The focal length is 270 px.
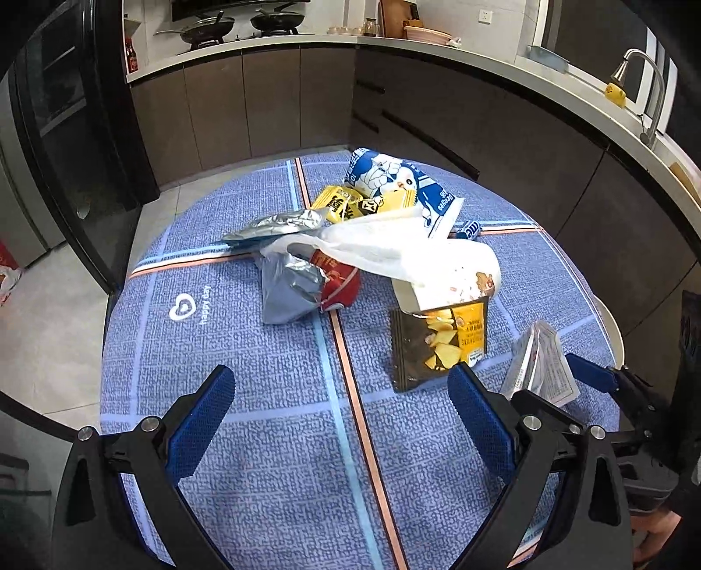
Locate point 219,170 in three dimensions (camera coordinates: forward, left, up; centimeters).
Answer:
(136.8, 75.8, 75.4)

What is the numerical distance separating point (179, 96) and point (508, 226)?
1.551 meters

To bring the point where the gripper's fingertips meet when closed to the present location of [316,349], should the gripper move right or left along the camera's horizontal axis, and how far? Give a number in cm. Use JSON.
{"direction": "left", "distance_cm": 2.1}

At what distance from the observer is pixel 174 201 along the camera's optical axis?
1227 millimetres

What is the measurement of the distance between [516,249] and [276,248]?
0.910 ft

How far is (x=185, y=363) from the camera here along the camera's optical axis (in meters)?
0.176

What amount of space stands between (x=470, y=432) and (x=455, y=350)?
3.51 inches

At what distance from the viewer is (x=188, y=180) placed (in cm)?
132.5

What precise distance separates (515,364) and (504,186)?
2.397ft

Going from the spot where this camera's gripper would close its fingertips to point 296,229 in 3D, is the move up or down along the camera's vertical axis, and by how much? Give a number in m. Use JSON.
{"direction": "up", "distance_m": 0.085}

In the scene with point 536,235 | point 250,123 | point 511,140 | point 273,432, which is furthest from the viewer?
point 250,123

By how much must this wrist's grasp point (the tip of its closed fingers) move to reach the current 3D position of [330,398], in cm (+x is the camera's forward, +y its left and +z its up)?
(4.2, 1.0, -3.5)

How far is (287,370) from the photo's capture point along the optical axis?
7.16 inches

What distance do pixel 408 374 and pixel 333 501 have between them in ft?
0.324

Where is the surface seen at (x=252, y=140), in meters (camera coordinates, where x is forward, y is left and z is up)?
(1.312, 0.541, 0.901)

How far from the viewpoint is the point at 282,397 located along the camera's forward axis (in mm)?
171

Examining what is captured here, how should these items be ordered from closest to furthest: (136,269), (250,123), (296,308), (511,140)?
(296,308) → (136,269) → (511,140) → (250,123)

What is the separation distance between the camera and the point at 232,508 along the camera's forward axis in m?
0.119

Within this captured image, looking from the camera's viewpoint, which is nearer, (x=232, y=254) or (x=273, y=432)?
(x=273, y=432)

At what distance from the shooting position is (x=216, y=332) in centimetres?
19.5

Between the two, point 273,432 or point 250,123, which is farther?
point 250,123

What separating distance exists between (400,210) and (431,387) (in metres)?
0.142

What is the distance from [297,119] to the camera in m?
1.314

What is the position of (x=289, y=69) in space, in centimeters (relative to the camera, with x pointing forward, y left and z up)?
(104.1, 30.1, 120.8)

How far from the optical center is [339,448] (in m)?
0.153

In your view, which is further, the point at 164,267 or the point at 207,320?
the point at 164,267

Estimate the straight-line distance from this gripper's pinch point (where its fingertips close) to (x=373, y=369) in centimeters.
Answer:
6.2
